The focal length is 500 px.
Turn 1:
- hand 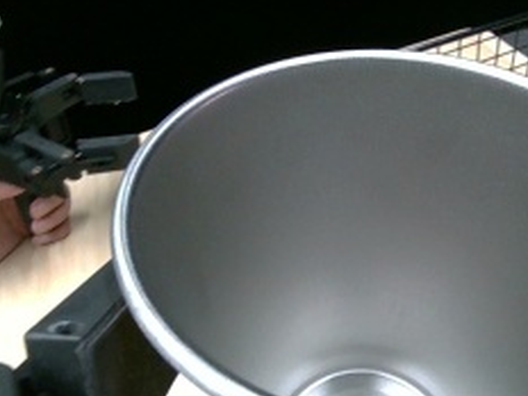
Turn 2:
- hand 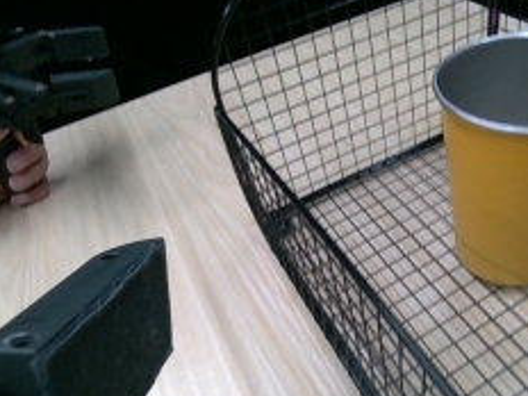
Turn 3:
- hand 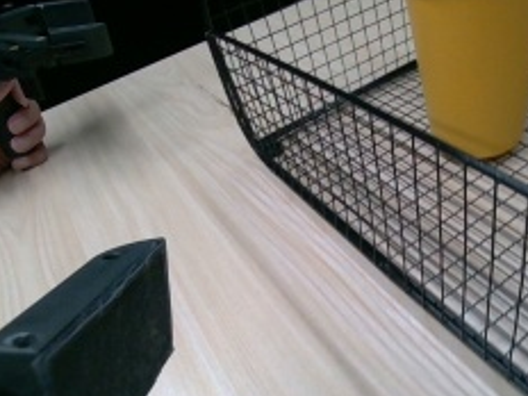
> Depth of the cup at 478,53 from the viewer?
around 0.245 m
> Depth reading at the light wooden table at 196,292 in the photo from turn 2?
around 0.325 m
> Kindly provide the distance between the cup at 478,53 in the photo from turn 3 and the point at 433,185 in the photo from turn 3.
around 0.087 m
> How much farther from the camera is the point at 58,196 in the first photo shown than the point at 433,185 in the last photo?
0.129 m
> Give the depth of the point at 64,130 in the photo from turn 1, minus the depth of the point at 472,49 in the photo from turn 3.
0.197 m
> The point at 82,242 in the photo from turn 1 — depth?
around 0.447 m
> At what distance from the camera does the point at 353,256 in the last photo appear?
around 0.278 m
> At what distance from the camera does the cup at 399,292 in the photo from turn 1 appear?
around 0.128 m
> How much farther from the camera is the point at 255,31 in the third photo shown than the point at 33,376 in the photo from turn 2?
0.548 m
